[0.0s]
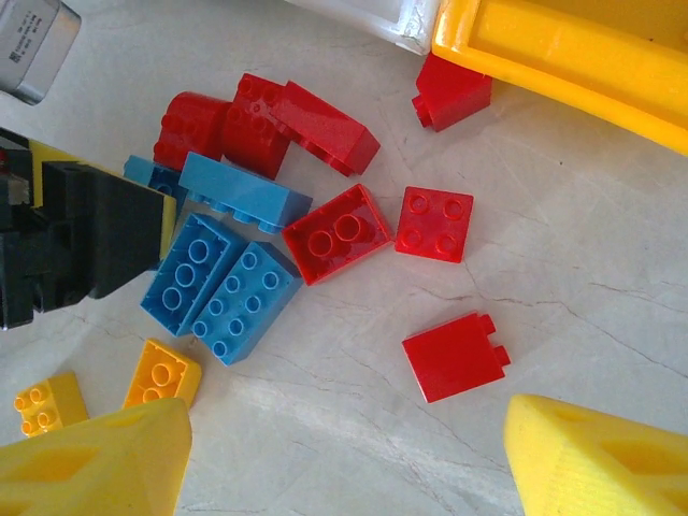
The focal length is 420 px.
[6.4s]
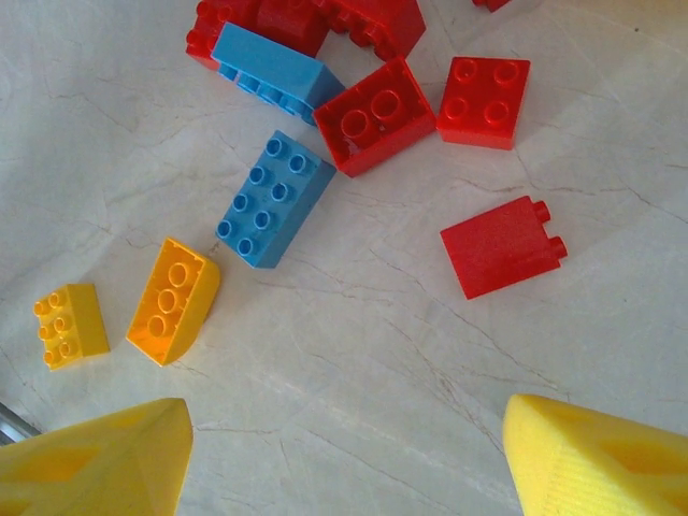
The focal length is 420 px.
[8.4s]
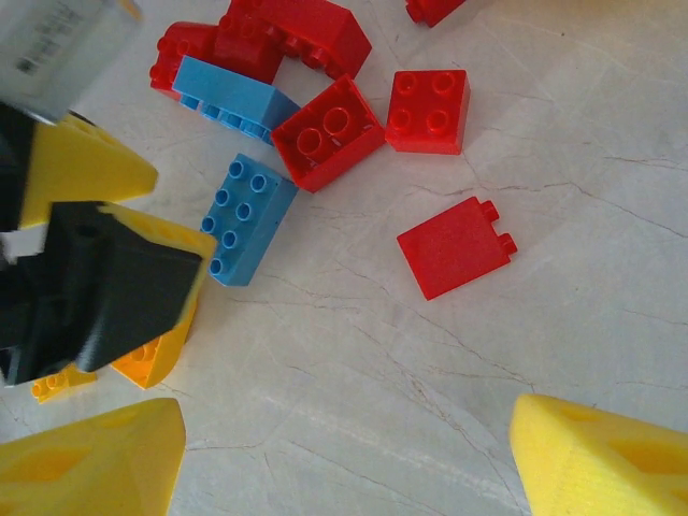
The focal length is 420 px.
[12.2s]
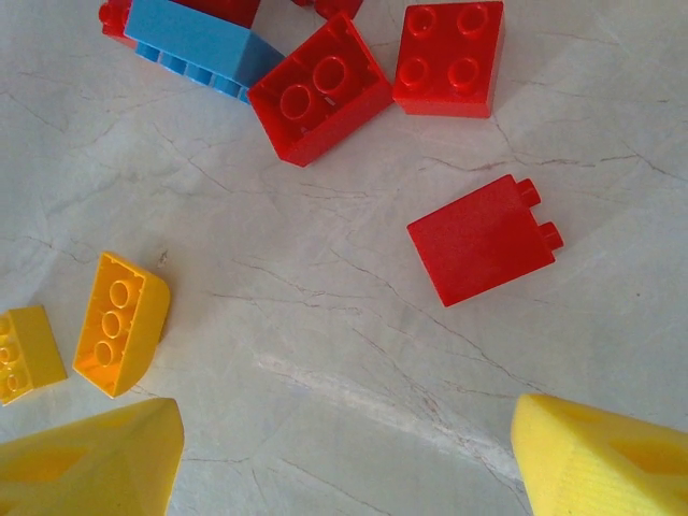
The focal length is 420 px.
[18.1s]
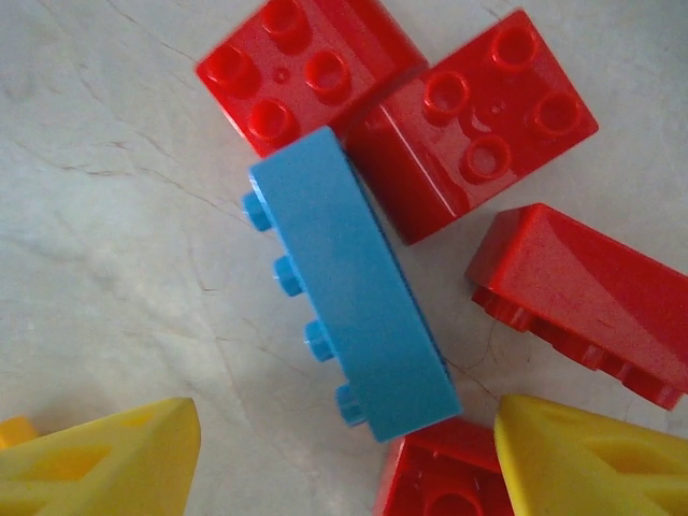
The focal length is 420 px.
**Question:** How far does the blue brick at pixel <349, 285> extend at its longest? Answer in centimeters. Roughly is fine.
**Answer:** 6 centimeters

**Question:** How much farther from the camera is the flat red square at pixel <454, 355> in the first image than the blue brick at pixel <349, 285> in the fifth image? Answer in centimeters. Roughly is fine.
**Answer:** 11 centimeters

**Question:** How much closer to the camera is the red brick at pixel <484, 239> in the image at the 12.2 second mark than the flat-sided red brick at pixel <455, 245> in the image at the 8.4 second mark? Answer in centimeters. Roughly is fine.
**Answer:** 4 centimeters

